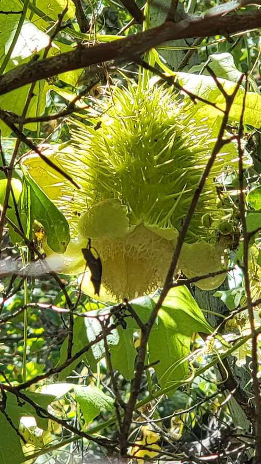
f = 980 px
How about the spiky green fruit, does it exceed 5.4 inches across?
No.
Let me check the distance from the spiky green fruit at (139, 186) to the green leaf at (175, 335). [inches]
~4.2 inches.
